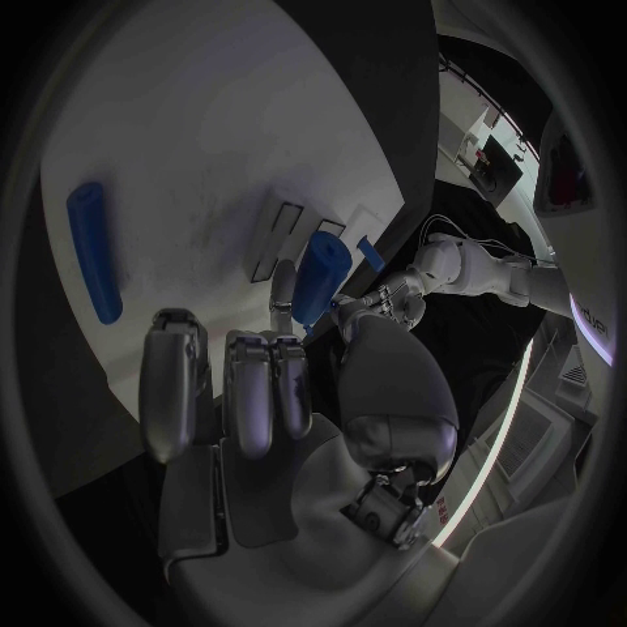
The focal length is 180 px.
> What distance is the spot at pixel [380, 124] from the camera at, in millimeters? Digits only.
105
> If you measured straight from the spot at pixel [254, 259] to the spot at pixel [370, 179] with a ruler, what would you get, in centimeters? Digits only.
13.2
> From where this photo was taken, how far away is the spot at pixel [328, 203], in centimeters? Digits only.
13.6
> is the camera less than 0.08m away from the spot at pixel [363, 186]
No
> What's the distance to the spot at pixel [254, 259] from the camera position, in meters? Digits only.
0.114
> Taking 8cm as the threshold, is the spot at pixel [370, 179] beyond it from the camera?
Yes
